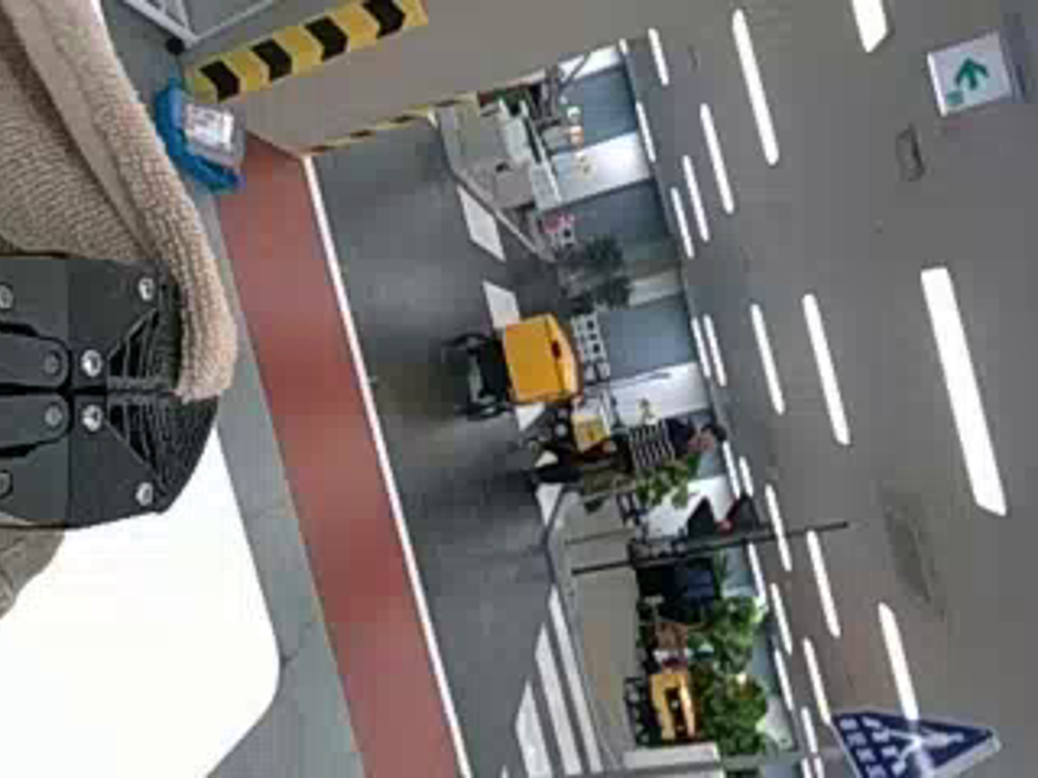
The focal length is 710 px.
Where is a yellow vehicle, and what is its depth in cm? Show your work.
Position in the image: (520, 364)
Edge pixels: (507, 330), (523, 402)
Span in the image = sqrt((523 - 507)**2 + (402 - 330)**2) = 74 px
Physical span ~ 50.8 cm
Depth = focal length * physical span / span in the image = 710 * 50.8 / 74 = 487.4 cm
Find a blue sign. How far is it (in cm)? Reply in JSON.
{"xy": [896, 747], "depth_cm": 252.1}
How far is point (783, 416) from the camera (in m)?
8.367
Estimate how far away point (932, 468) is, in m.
4.253
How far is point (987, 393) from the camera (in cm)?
332.7
